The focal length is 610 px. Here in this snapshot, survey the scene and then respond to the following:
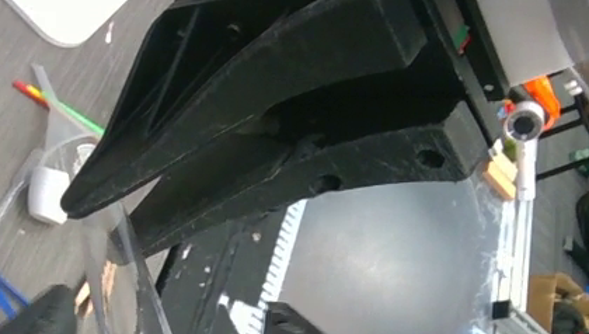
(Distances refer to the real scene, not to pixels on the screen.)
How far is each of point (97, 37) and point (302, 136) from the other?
44.5cm

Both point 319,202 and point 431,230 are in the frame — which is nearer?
point 319,202

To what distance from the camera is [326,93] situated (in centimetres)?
19.5

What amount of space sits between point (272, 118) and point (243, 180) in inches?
0.96

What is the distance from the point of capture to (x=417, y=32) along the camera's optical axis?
0.518ft

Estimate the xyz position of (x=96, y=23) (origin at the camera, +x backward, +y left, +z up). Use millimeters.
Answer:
(-571, 190, 138)

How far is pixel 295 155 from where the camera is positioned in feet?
0.618

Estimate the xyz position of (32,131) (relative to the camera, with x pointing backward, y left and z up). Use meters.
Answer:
(-0.496, 0.224, 0.032)

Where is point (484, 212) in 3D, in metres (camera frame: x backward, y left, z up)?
(-0.995, -0.284, -0.073)

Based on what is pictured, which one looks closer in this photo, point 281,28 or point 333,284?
point 281,28

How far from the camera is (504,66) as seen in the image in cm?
17.9

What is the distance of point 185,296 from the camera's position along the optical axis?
55.5 cm

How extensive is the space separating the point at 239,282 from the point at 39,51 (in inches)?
11.46

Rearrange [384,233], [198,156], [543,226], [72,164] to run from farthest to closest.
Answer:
[543,226]
[384,233]
[72,164]
[198,156]

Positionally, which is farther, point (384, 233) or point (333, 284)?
point (384, 233)

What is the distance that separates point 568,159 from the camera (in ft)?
11.021

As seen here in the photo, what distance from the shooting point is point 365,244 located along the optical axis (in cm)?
76.6

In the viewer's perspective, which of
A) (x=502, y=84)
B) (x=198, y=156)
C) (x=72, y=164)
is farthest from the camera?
(x=72, y=164)

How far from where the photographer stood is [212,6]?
7.52 inches

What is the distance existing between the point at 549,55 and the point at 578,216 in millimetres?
3358

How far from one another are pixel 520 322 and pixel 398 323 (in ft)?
0.804

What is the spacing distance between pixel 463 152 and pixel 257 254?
1.562ft

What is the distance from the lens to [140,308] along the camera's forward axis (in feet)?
0.487
